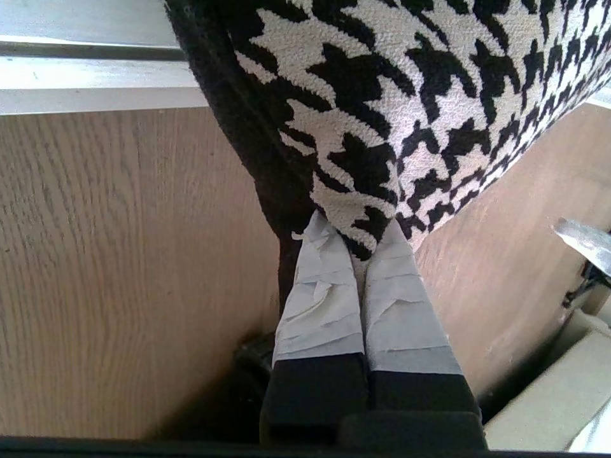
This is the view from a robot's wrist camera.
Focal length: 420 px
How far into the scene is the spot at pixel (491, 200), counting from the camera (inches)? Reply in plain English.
Roughly 32.8 in from the viewpoint.

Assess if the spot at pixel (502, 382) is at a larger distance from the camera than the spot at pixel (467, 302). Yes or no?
Yes

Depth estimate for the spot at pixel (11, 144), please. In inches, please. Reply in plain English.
It's 10.6 in away.

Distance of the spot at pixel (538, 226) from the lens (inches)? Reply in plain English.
I'd say 42.9 in.

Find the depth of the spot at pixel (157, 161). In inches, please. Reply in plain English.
Roughly 13.4 in from the viewpoint.

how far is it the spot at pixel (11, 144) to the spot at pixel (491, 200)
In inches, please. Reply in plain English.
Straight line: 31.5 in.

